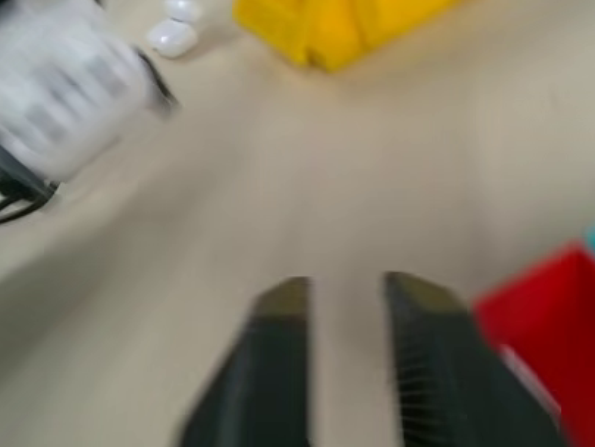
Operator: Find the depth of the spot at (53, 271).
A. 57.5 centimetres
B. 36.4 centimetres
C. 90.8 centimetres
Robot: B
Operator: Find the depth of the spot at (78, 368).
A. 14.2 centimetres
B. 3.2 centimetres
C. 6.8 centimetres
D. 29.8 centimetres
Robot: D
Operator: Find the depth of the spot at (210, 250).
A. 64.9 centimetres
B. 8.3 centimetres
C. 16.4 centimetres
D. 32.6 centimetres
Robot: D
Operator: Find the depth of the spot at (348, 94).
A. 39.6 centimetres
B. 336.4 centimetres
C. 164.8 centimetres
D. 80.8 centimetres
Robot: A
